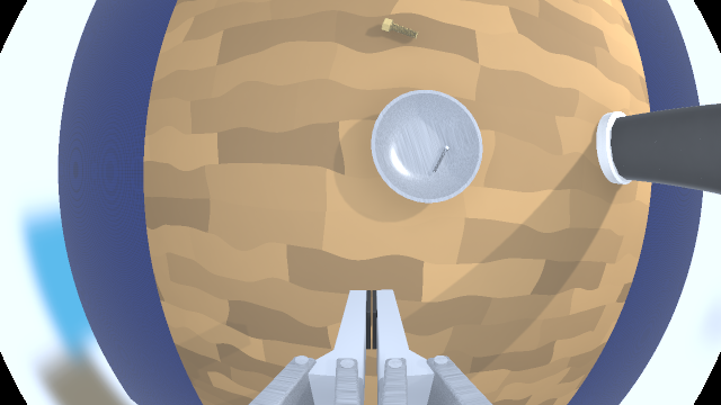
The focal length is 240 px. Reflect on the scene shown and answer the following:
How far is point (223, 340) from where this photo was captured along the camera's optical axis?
255 mm

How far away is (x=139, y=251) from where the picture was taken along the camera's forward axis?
1336 mm

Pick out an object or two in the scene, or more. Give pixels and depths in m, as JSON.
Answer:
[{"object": "bowl", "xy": [421, 144], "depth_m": 0.200}, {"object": "bolt", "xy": [441, 158], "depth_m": 0.197}]

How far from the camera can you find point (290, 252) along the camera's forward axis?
0.23 meters

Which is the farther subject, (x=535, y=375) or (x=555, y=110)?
(x=535, y=375)

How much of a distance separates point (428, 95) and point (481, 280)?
0.18m

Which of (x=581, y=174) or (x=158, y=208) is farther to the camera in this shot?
(x=158, y=208)

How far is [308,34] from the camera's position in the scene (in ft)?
0.65

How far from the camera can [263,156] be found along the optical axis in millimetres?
217

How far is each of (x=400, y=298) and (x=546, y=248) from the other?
169mm

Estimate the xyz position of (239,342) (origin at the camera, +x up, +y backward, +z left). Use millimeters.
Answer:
(-182, -252, 158)

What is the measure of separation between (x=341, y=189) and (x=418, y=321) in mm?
155

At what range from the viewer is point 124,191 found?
50.52 inches

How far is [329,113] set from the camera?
0.677 feet

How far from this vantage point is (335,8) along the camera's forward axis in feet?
0.62

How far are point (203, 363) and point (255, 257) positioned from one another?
250 mm

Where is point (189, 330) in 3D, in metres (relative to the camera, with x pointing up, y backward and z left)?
(-0.188, -0.260, 0.251)

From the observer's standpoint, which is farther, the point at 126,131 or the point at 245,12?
the point at 126,131
